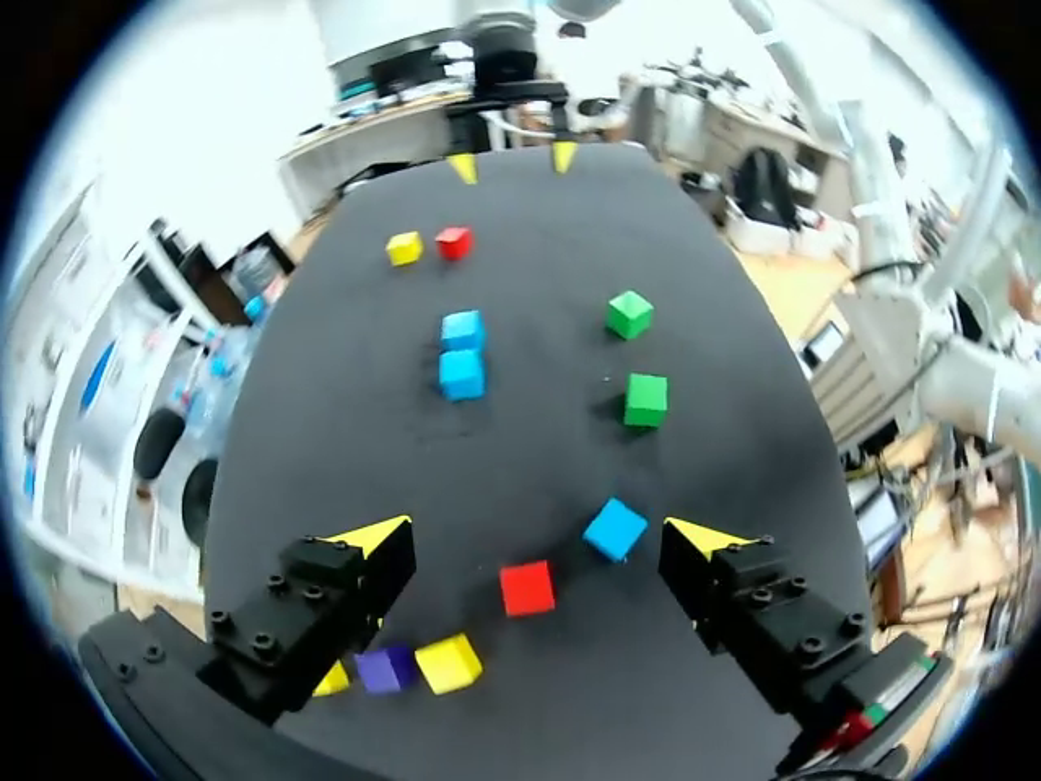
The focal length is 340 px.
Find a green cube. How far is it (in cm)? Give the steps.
Position in the image: (648, 391)
Edges: (644, 427), (649, 377)
Apparent span = sqrt((649 - 644)^2 + (427 - 377)^2) = 50 px
Real span: about 4.0 cm
Distance from the camera = focal length * real span / apparent span = 340 * 4.0 / 50 = 27.2 cm
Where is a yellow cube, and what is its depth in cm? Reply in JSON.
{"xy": [449, 666], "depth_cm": 16.3}
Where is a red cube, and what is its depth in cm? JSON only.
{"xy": [526, 584], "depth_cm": 19.1}
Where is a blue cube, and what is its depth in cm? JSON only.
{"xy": [615, 527], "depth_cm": 20.5}
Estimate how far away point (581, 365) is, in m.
0.307
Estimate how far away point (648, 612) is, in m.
0.197
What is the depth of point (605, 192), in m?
0.477
